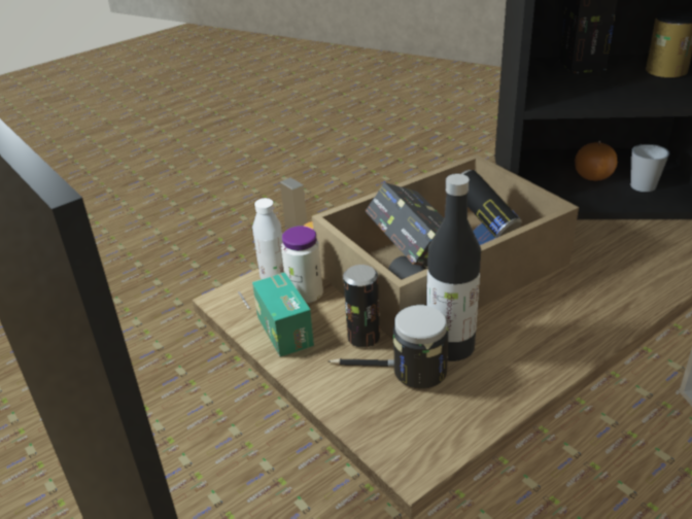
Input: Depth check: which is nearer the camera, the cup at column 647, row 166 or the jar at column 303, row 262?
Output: the jar
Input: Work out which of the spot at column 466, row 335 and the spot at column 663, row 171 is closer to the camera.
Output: the spot at column 466, row 335
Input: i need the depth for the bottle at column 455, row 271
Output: 1.03 m
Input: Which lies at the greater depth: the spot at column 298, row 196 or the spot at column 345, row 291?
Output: the spot at column 298, row 196
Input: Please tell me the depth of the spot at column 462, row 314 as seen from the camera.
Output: 1.08 m
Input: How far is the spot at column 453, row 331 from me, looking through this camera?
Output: 1.10 m
